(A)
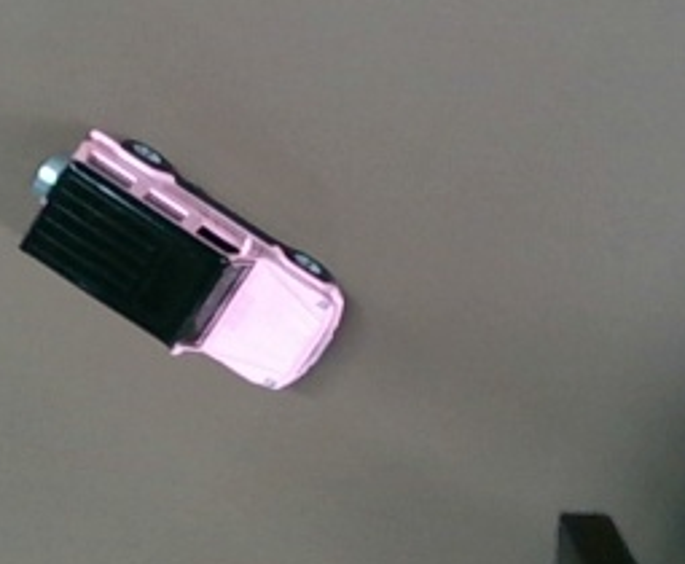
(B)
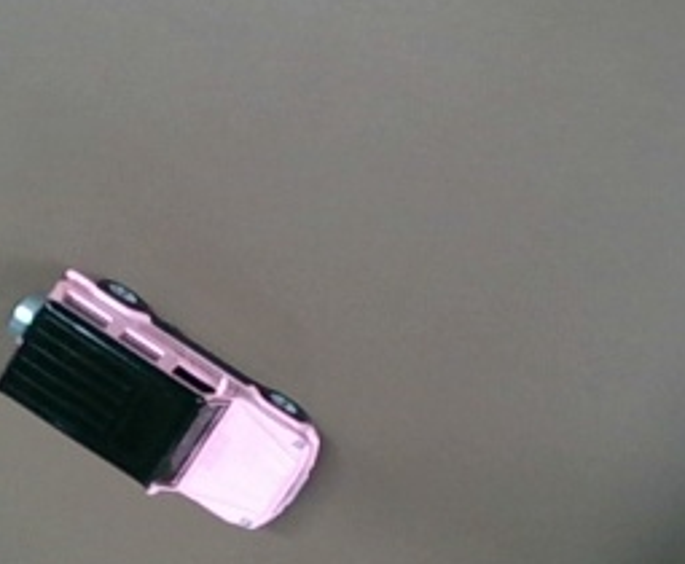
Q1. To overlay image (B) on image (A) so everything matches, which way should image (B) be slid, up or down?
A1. up

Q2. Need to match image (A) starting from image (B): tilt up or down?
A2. down

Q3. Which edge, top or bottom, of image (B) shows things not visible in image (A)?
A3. top

